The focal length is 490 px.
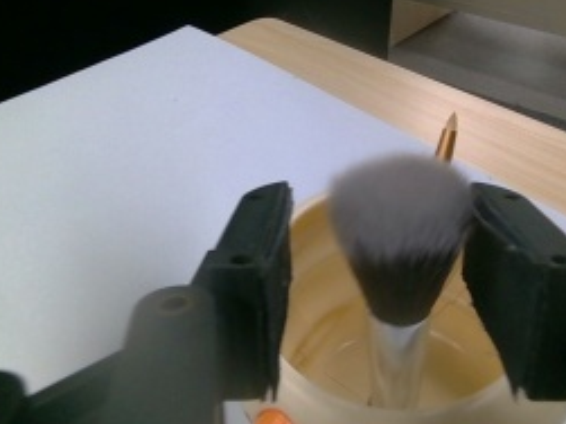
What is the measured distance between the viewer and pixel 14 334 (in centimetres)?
27.4

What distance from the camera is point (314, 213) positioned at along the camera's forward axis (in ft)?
0.534

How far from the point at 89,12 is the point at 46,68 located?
0.106 m

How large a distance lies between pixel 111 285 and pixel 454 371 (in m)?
0.189

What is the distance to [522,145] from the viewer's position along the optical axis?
0.343 m

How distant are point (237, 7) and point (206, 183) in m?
0.696

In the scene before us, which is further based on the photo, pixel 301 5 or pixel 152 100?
pixel 301 5

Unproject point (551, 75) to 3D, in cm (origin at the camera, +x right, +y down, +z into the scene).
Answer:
(86.5, -44.0, 147.4)

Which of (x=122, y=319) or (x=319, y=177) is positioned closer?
(x=122, y=319)

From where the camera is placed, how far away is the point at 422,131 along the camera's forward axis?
0.373 meters

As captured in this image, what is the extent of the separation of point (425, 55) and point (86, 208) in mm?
1665

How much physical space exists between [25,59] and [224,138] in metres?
0.508

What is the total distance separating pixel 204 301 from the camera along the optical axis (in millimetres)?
70

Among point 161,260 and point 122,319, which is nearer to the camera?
point 122,319

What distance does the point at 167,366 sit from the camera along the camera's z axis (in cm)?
5.9

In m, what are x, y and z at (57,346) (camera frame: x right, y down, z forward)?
(-0.113, 0.068, 0.264)

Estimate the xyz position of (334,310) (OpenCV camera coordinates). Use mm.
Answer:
(23, 42, 209)

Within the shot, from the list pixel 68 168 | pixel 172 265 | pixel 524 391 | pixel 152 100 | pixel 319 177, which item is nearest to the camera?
pixel 524 391

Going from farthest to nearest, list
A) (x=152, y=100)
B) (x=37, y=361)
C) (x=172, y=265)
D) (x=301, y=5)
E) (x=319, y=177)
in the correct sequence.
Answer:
(x=301, y=5)
(x=152, y=100)
(x=319, y=177)
(x=172, y=265)
(x=37, y=361)

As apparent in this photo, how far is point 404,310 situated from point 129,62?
47.2cm

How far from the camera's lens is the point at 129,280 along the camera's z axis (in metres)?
0.287

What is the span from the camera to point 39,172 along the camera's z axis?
38.2cm

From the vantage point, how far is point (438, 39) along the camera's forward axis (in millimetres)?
1812
